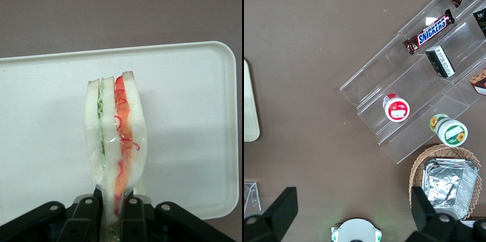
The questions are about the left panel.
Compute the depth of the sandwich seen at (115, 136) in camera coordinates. 13.5 cm
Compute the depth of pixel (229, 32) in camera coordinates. 27.6 cm
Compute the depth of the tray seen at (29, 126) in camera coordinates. 28.4 cm
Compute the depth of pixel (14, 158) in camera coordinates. 28.9 cm
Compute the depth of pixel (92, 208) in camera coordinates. 11.1 cm
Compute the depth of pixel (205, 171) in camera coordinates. 29.6 cm
